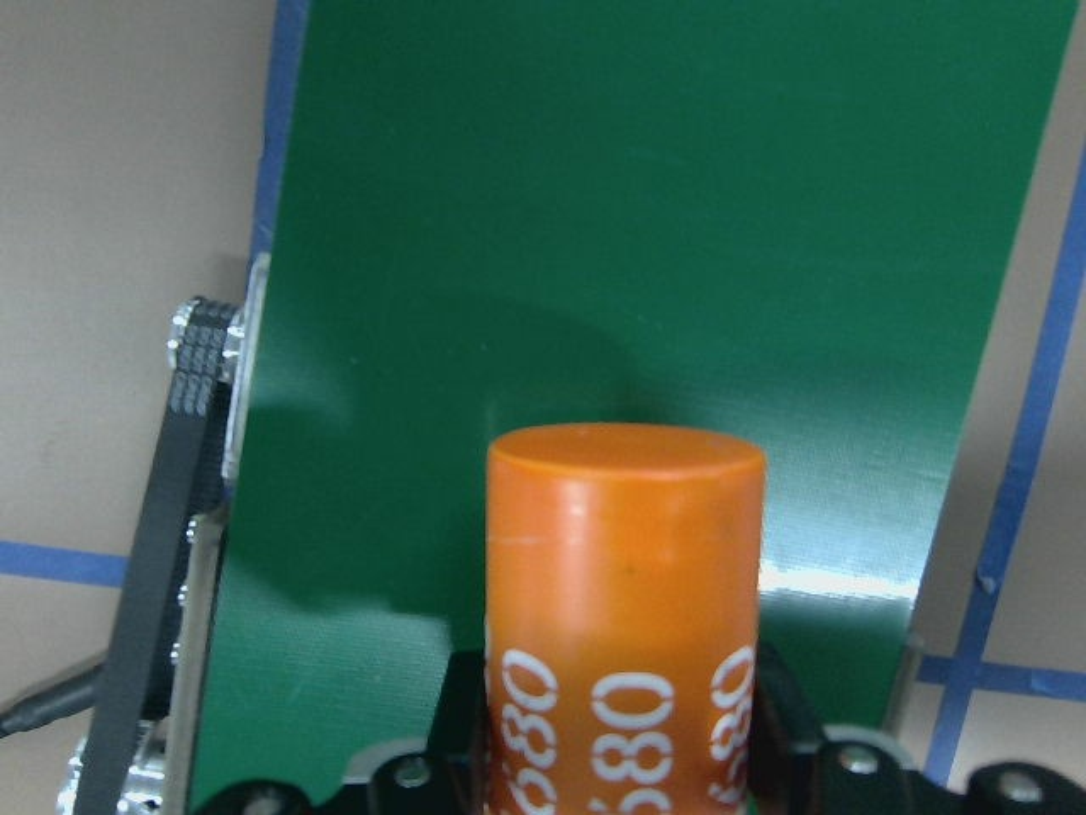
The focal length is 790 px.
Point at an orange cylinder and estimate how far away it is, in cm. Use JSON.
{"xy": [623, 527], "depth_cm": 11.5}
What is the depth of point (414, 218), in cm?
15.7
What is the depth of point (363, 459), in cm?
16.3
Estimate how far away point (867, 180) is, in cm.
16.0
